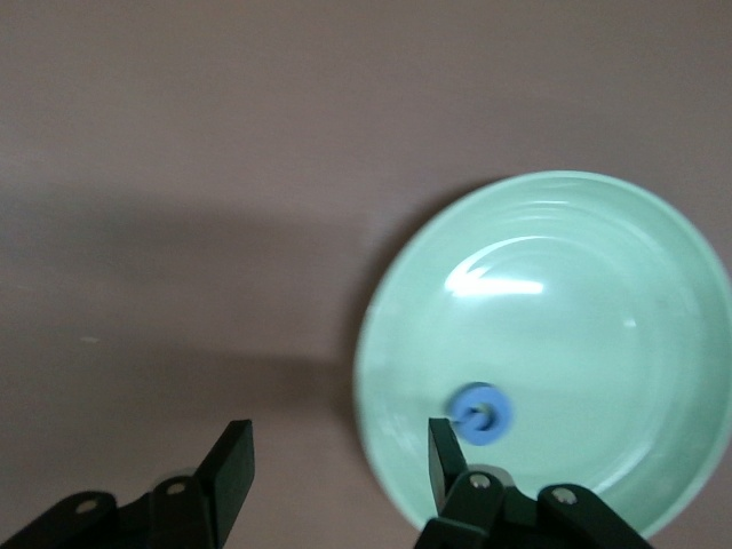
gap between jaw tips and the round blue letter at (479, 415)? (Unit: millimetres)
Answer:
94 millimetres in a straight line.
